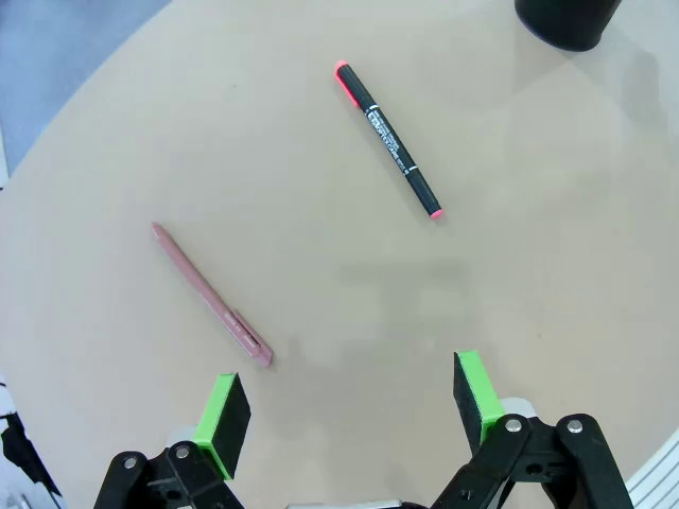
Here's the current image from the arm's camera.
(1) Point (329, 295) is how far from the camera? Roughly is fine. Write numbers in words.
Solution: Two hundred fifty-six millimetres
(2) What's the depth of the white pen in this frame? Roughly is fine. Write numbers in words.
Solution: Can't see any white pen
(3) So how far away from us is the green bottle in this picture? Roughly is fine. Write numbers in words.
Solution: Green bottle not found
